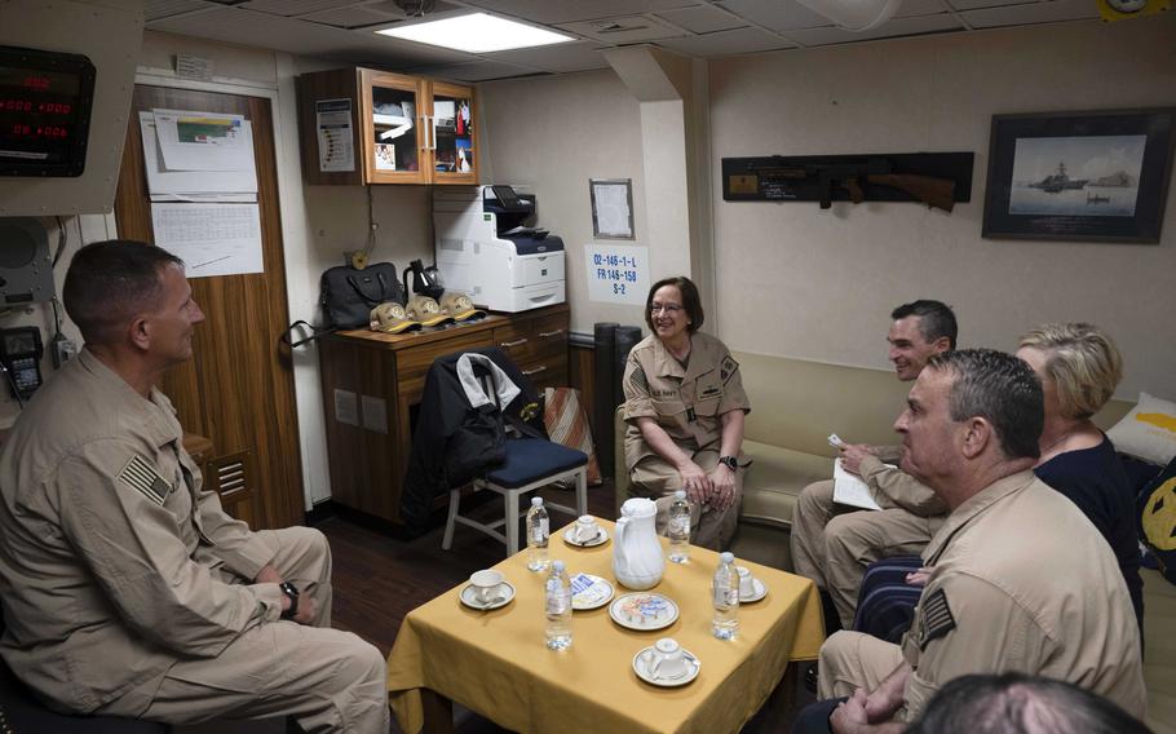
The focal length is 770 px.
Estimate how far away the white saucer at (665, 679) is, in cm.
169.1
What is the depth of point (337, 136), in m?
3.498
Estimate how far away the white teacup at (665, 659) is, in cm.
167.7
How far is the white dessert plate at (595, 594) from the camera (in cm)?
204.3
